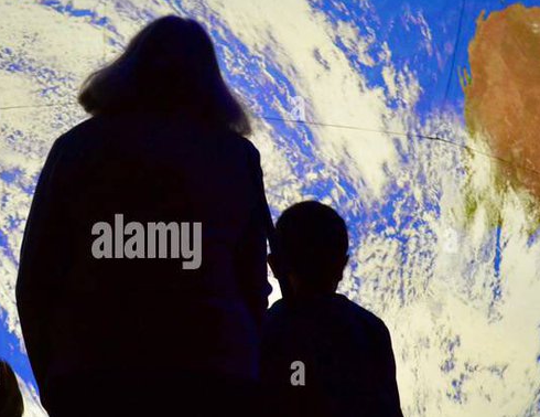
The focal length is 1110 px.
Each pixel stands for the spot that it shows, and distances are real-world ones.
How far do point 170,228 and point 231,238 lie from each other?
98mm

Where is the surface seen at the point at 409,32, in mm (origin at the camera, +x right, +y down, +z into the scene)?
(284, -362, 2378)

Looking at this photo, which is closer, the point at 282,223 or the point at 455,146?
the point at 282,223

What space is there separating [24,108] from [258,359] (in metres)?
0.95

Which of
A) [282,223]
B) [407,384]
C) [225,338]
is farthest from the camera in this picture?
[407,384]

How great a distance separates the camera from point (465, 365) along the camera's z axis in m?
2.48

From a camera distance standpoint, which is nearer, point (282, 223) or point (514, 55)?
point (282, 223)

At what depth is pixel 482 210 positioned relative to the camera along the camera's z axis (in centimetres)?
246

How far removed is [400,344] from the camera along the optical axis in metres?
2.38

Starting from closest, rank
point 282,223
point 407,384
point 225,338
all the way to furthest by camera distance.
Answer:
point 225,338 → point 282,223 → point 407,384

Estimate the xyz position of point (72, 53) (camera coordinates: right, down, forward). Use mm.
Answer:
(-396, -310, 2215)

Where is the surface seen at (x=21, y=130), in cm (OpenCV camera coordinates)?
(-50, -16, 222)

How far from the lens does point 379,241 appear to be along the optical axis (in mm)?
2340

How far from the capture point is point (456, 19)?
2436mm

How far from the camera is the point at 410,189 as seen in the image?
236 centimetres

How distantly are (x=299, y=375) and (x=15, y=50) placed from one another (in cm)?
88

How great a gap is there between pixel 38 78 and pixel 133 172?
79 cm

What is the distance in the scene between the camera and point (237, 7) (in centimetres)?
226

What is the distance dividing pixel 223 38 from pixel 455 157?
22.4 inches

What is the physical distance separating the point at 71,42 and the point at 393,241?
2.56 feet

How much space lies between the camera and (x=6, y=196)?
221 centimetres

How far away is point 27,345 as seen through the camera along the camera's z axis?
1457 millimetres
